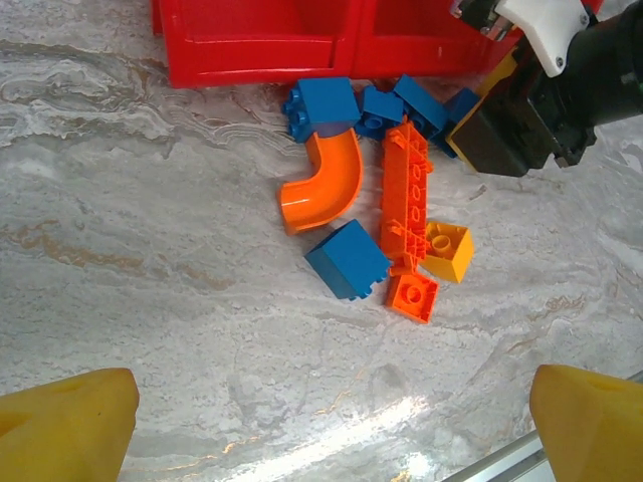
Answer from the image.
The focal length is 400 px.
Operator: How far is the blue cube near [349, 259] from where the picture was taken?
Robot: ~24cm
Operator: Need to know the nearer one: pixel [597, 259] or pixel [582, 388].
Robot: pixel [582, 388]
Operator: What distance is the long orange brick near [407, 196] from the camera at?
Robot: ~27cm
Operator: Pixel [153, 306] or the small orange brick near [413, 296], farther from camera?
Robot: the small orange brick near [413, 296]
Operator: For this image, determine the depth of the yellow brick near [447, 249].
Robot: ~28cm
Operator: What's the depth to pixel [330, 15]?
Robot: ~26cm
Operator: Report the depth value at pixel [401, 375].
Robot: ~27cm
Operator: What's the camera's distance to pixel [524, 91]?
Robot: ~23cm
